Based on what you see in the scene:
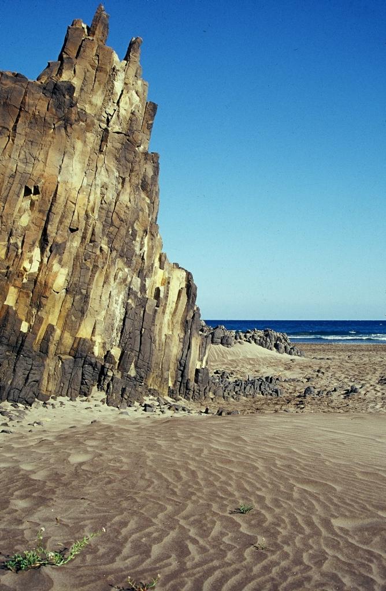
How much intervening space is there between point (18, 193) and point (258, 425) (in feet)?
31.9

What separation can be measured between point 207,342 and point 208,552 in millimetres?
15841

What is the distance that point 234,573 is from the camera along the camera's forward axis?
4969 mm

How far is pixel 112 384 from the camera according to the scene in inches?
621

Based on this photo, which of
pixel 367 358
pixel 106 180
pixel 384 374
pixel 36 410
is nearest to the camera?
pixel 36 410

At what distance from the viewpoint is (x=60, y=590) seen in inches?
179

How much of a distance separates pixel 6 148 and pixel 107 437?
880 cm

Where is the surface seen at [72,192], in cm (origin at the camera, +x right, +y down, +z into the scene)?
(-379, -325, 1494)

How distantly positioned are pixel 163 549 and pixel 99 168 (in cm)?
1276

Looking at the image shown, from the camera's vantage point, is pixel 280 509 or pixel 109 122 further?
pixel 109 122

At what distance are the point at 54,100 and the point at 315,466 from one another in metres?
12.7

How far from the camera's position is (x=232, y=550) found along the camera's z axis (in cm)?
549

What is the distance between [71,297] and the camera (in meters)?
15.0

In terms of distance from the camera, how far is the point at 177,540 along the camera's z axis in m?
5.72

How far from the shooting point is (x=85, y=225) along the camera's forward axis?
15359 mm

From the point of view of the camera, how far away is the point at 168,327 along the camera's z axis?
18.7m

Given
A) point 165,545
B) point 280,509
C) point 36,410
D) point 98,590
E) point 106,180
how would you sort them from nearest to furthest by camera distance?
point 98,590 < point 165,545 < point 280,509 < point 36,410 < point 106,180

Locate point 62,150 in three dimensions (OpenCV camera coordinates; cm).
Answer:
(-403, -448, 1468)

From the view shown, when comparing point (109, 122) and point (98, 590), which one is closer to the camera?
point (98, 590)

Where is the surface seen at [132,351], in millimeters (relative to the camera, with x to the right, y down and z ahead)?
(-2166, 1982, 16859)

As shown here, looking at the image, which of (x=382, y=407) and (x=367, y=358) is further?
(x=367, y=358)

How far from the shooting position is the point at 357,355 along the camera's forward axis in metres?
39.1

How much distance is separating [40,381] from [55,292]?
8.95 ft
